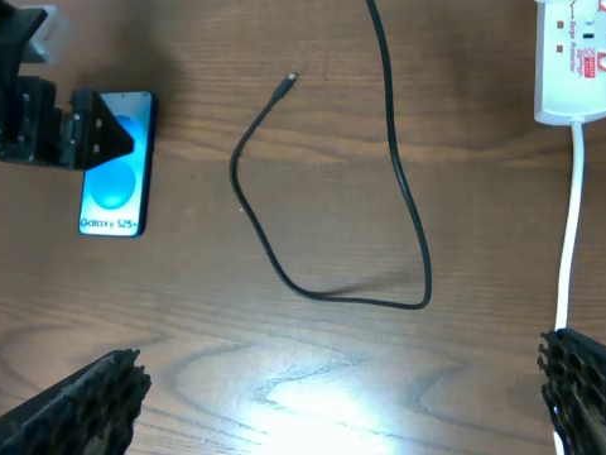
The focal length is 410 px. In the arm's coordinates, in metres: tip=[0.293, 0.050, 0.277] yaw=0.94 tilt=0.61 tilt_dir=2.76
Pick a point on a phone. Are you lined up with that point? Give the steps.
Phone: pixel (118, 181)
Going straight down, the gripper lands at: (383, 314)
Offset right in the image: about -0.271 m
Offset up in the image: about 0.130 m
Image right, in the arm's axes = (cos(yaw), sin(yaw)) = (cos(0.94), sin(0.94)) = (0.590, 0.808)
Image up, in the arm's axes = (-sin(yaw), cos(yaw)) = (-0.808, 0.590)
Move = offset right * image right + offset up * image up = -0.271 * (0.590, 0.808) + 0.130 * (-0.808, 0.590) = (-0.265, -0.142) m
New position = tip + move = (0.293, 0.050) + (-0.265, -0.142) = (0.028, -0.092) m
Length of the move = sqrt((-0.265)^2 + (-0.142)^2) = 0.301 m
Lined up (within 0.02 m)? 0.301 >= 0.02, so no
